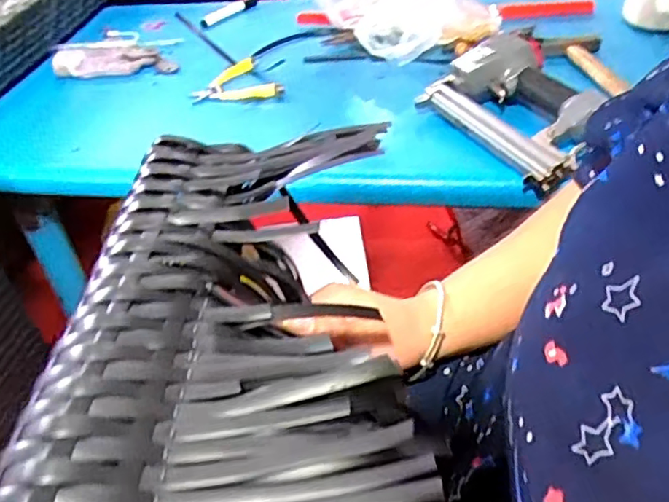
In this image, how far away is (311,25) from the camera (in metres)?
0.992

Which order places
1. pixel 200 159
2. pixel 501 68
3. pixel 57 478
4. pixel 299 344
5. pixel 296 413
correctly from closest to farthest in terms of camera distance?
pixel 57 478 → pixel 296 413 → pixel 299 344 → pixel 200 159 → pixel 501 68

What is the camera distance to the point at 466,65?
0.728m

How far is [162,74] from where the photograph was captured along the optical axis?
0.923 metres

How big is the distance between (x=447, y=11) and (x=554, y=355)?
2.504 ft

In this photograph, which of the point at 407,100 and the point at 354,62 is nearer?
the point at 407,100

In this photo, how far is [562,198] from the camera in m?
0.429

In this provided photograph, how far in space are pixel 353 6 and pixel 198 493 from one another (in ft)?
2.847

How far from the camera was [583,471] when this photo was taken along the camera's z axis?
0.195 metres

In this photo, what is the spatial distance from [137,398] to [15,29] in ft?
2.865

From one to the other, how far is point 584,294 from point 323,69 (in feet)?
2.380

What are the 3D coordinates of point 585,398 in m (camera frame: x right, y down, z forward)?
(0.089, 0.052, 0.210)

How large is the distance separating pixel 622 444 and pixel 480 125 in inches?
20.90

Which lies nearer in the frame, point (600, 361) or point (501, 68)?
point (600, 361)

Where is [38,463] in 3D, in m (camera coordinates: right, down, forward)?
(-0.113, 0.081, 0.212)

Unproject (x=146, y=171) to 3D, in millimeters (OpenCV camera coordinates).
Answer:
(-122, -52, 360)

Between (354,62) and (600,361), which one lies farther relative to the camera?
(354,62)

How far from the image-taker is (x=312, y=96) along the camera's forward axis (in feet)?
2.750

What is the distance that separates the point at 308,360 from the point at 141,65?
821 mm

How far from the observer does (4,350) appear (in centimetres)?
82.0

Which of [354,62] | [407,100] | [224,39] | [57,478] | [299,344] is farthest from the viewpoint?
[224,39]

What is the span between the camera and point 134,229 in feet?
1.031

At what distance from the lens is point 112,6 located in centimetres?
117.8
